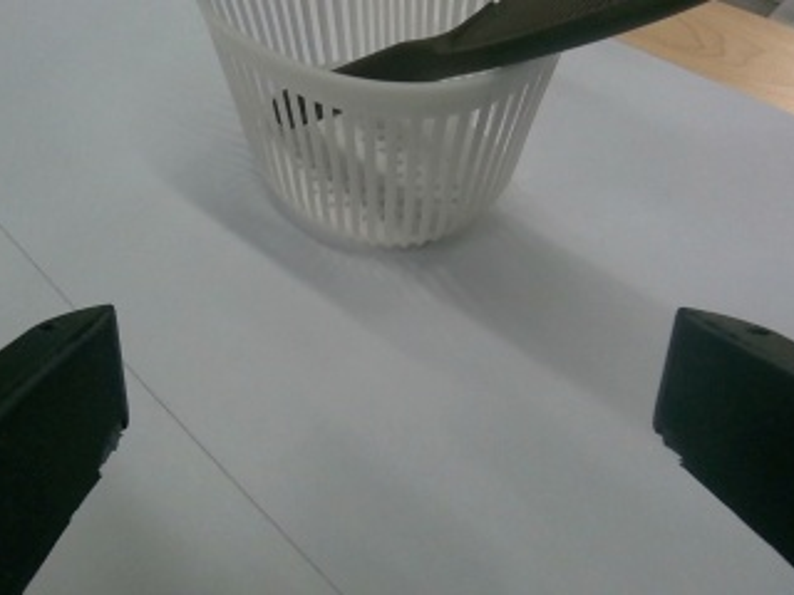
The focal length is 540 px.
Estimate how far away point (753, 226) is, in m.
0.231
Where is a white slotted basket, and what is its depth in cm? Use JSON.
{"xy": [385, 167], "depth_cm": 19.0}
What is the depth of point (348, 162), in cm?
19.0
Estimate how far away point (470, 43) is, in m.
0.165
